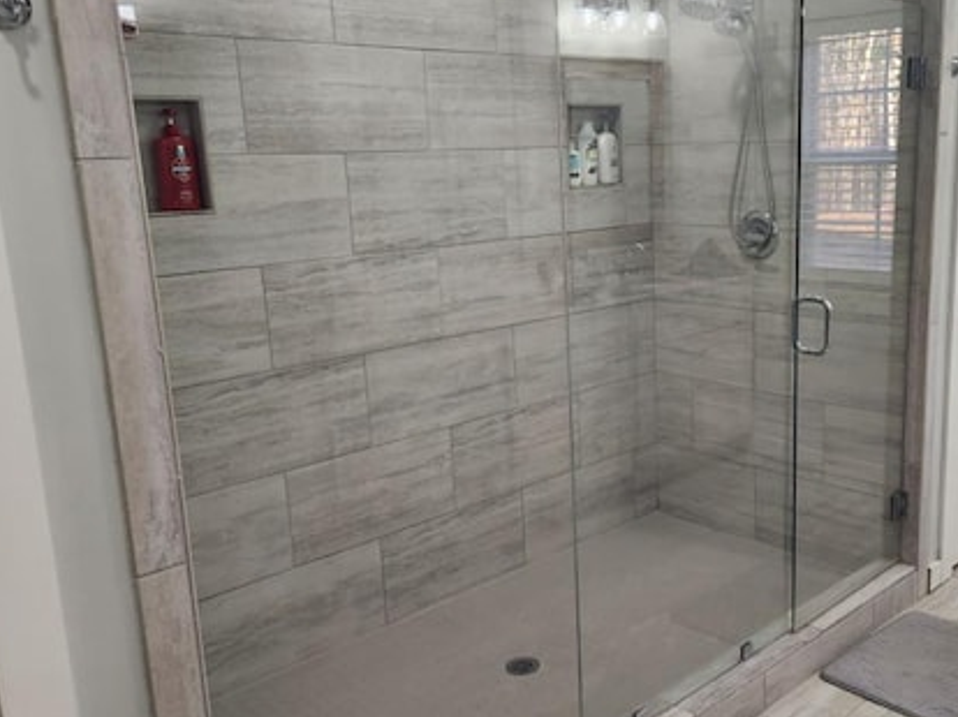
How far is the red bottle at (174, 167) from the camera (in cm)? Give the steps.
Edges: (170, 109), (177, 212)
Physical span ≈ 26.7 cm
Apparent span = sqrt((177 - 170)^2 + (212 - 109)^2) = 103 px
Focal length ≈ 960 px
Depth = focal length * physical span / apparent span = 960 * 26.7 / 103 = 248.9 cm
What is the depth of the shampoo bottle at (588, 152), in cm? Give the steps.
Edges: (591, 119), (586, 186)
Physical span ≈ 24.3 cm
Apparent span = sqrt((591 - 586)^2 + (186 - 119)^2) = 67 px
Depth = focal length * physical span / apparent span = 960 * 24.3 / 67 = 348.2 cm
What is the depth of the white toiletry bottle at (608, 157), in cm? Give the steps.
Edges: (608, 128), (609, 185)
Physical span ≈ 20.8 cm
Apparent span = sqrt((609 - 608)^2 + (185 - 128)^2) = 57 px
Depth = focal length * physical span / apparent span = 960 * 20.8 / 57 = 350.3 cm
